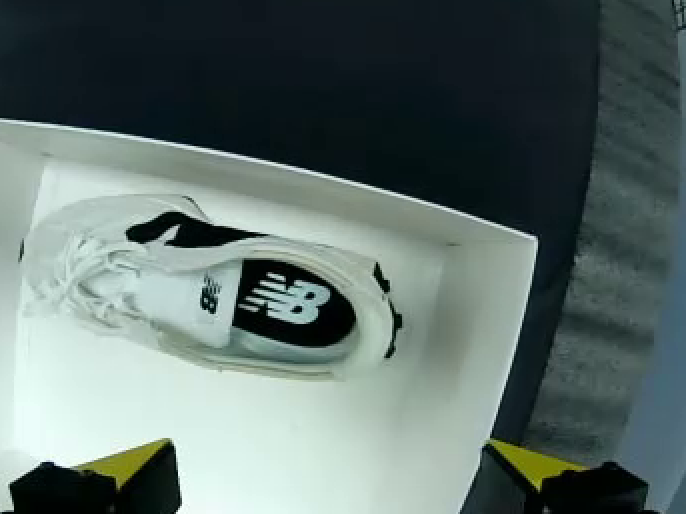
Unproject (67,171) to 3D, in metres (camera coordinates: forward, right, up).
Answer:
(0.315, -0.245, 0.082)

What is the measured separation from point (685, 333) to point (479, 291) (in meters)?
0.312

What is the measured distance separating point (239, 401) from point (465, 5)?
400 mm

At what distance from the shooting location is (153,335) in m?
0.238

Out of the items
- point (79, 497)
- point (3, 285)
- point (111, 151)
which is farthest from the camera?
point (3, 285)

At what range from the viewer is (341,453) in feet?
1.049

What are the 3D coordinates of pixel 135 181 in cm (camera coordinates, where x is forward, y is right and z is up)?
(31.7, -17.1, 6.5)

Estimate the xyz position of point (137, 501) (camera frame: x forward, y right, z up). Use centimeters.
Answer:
(7.0, -4.3, -5.0)

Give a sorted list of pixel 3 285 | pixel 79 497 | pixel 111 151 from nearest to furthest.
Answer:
pixel 79 497
pixel 111 151
pixel 3 285

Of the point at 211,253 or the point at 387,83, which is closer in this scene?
the point at 211,253

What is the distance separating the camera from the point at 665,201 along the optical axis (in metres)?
0.339

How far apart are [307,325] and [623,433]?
0.346m

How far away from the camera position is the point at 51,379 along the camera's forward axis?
0.312 metres

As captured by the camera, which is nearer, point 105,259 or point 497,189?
point 105,259

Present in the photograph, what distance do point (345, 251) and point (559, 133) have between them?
21.9 centimetres

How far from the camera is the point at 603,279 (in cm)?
33.3

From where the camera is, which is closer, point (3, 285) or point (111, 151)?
point (111, 151)

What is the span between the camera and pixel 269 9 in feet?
1.060

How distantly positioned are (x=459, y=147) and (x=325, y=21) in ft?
0.516

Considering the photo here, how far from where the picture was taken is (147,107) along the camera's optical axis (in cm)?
31.9

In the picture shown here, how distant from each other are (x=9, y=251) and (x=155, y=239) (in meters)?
0.179

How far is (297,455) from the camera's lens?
1.045ft

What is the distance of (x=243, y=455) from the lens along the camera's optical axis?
0.317 metres
